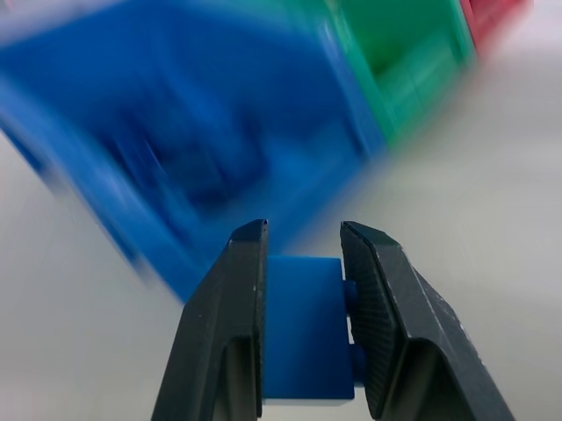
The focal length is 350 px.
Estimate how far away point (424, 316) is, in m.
0.06
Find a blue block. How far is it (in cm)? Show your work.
Pixel: (307, 350)
Edge pixels: (308, 258), (308, 398)
Apparent size = 398 - 258 = 140 px
Physical size: about 3.3 cm
Distance from the camera = focal length * physical size / apparent size = 350 * 3.3 / 140 = 8.2 cm
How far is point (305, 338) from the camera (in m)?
0.08
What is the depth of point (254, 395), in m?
0.06
